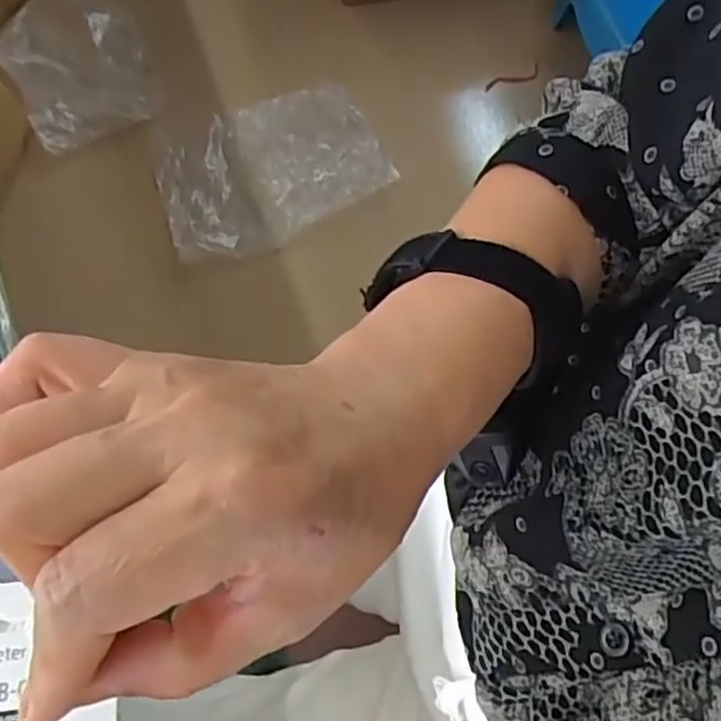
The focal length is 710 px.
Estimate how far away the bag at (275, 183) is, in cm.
117.7
